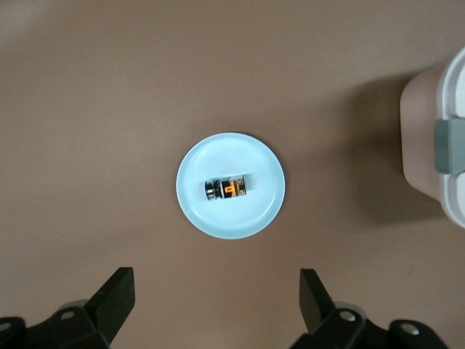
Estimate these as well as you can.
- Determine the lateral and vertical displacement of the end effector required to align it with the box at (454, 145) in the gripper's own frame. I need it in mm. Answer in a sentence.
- The in-plane displacement from the gripper axis to the box at (454, 145) amounts to 264 millimetres to the right and 85 millimetres up.
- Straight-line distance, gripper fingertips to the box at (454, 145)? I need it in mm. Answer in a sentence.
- The distance separating the box at (454, 145) from the fingertips is 323 millimetres.
